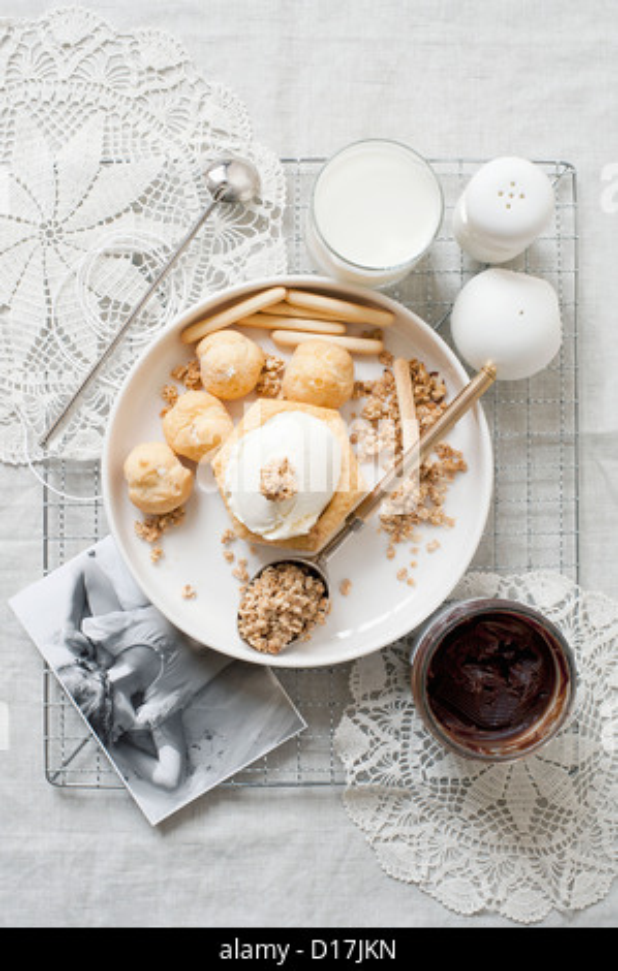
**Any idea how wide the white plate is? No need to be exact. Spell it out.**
eight inches

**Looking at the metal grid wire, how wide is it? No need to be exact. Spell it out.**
eleven inches

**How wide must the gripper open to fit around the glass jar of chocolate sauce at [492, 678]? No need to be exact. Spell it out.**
three inches

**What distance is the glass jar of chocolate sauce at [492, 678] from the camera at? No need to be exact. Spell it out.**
twenty-seven inches

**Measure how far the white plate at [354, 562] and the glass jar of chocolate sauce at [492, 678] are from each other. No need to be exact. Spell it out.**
four inches

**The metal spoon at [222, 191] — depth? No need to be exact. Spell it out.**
twenty-eight inches

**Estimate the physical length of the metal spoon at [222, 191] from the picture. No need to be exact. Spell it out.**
eight inches

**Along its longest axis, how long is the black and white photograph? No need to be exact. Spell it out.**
six inches

